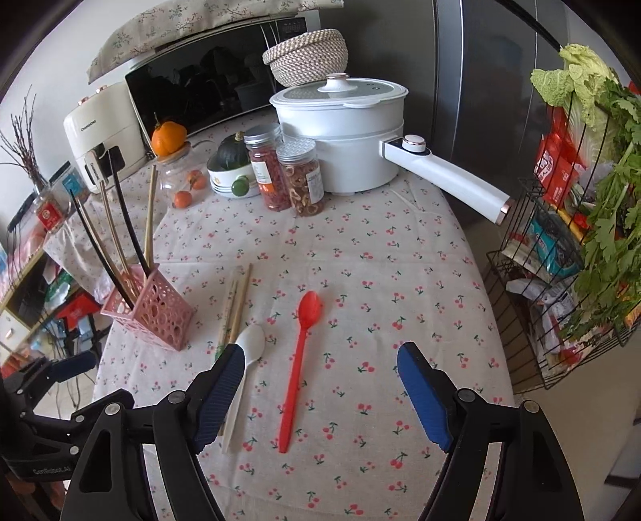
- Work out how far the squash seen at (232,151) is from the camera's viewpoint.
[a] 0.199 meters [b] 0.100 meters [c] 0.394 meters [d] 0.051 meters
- c
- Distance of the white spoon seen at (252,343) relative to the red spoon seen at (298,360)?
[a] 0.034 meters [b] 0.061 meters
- b
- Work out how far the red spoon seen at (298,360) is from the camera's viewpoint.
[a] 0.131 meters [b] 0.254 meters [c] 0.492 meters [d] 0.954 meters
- b
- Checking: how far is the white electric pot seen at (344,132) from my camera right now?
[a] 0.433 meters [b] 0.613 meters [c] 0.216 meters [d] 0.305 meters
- d
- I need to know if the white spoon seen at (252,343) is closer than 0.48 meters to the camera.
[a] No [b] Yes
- b
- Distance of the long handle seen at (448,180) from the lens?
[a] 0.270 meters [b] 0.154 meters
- a
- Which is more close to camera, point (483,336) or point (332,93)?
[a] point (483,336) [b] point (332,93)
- a
